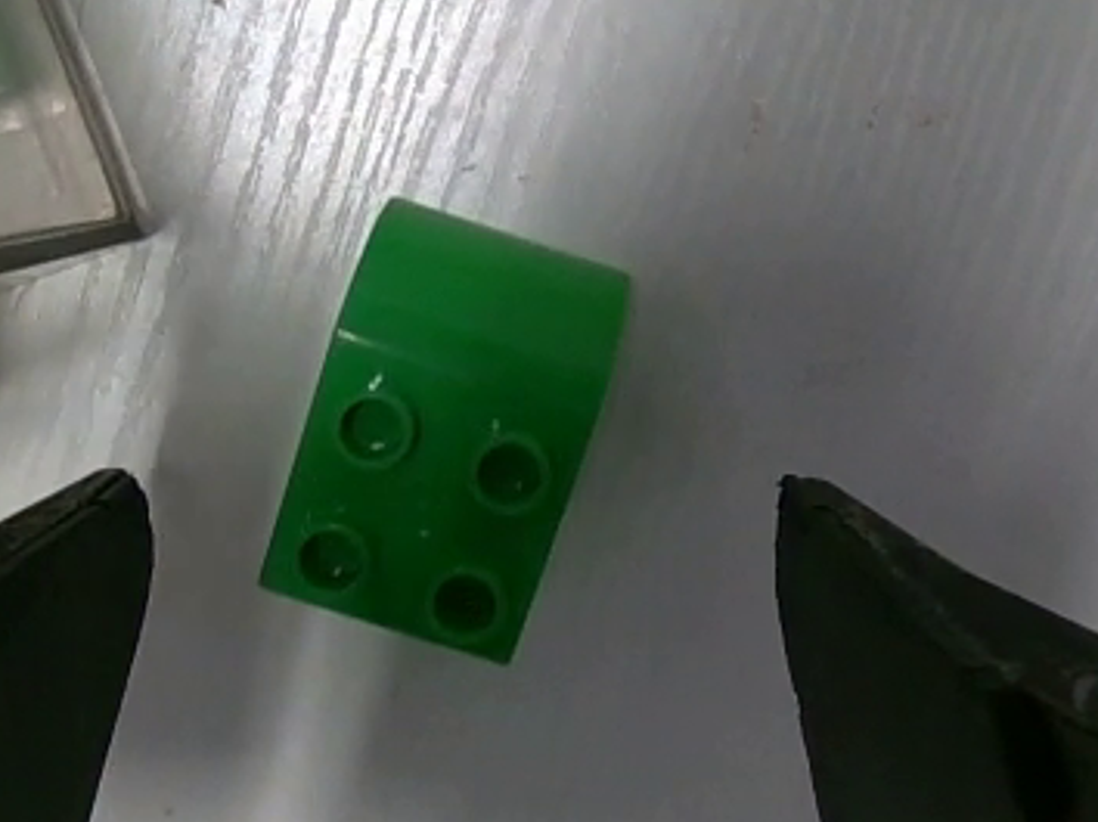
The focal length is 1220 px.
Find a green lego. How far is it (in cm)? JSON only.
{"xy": [466, 379], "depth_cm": 13.9}
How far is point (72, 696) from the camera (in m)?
0.12
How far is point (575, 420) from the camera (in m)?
0.14
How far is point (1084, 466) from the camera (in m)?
0.16
